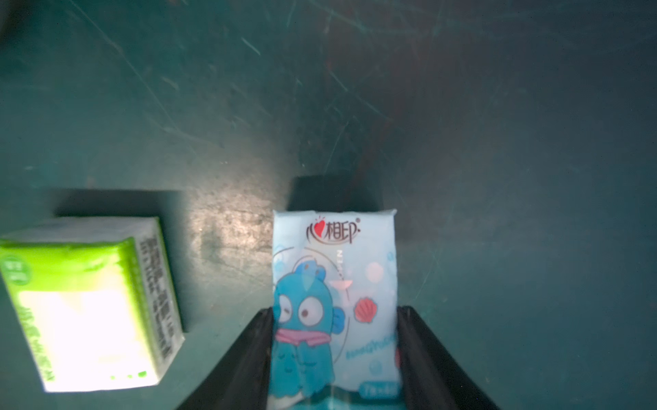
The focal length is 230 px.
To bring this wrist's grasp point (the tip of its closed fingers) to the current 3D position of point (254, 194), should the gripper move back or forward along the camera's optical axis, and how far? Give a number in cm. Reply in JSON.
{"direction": "forward", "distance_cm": 2.3}

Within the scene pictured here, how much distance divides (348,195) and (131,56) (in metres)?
0.113

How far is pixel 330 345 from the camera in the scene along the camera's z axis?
87mm

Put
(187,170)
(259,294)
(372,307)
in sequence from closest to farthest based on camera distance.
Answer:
(372,307) → (187,170) → (259,294)

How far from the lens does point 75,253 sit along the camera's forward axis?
9.2cm

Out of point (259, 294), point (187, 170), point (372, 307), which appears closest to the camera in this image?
point (372, 307)

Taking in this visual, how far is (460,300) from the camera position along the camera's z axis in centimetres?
14.4

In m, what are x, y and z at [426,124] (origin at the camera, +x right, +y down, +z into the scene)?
(0.049, -0.033, 0.114)

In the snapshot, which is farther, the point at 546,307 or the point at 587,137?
the point at 546,307

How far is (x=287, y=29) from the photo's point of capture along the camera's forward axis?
9.9 cm

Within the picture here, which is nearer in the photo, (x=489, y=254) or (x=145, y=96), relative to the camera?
(x=145, y=96)

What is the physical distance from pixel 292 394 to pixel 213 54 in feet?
0.426

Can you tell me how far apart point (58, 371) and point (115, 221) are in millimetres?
67

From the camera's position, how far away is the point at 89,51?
0.096m

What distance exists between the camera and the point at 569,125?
0.389ft

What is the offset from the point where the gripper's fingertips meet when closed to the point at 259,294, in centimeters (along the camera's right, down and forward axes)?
(-4.0, 0.3, 3.9)

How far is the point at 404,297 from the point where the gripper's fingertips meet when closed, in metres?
0.066

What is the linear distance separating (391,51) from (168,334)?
0.171m

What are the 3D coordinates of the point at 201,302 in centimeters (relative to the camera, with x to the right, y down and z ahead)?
(-7.3, 5.7, 13.3)

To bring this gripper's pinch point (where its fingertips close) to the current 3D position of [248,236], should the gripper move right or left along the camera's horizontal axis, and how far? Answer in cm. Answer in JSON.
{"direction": "left", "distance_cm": 4.3}

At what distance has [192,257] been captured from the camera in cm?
12.5

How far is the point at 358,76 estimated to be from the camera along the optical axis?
10.6 centimetres

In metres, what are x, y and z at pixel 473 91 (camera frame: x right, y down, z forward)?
(0.070, -0.047, 0.111)

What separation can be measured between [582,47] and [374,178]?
11.3cm

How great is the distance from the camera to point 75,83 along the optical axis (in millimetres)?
99

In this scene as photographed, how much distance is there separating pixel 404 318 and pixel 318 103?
92 millimetres
